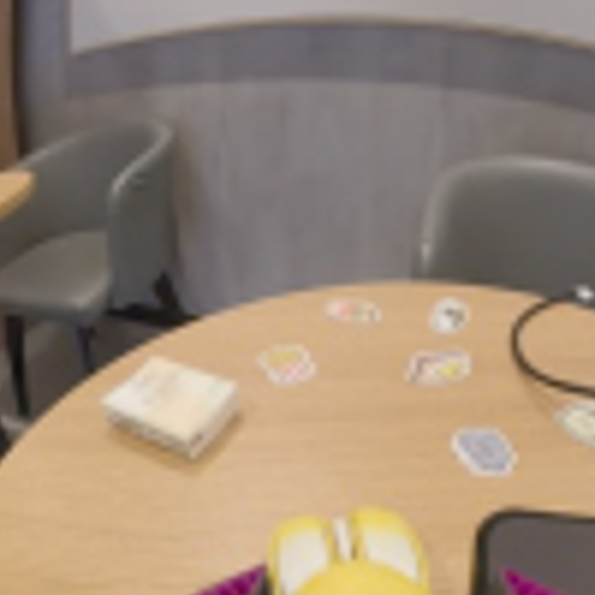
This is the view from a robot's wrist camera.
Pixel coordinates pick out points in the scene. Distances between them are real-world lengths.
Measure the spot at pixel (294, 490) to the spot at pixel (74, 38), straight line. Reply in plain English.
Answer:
I'd say 1.722 m.
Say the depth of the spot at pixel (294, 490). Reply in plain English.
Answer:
Close to 0.237 m.
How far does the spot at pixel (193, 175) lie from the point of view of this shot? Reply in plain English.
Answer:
It's 1.536 m away.
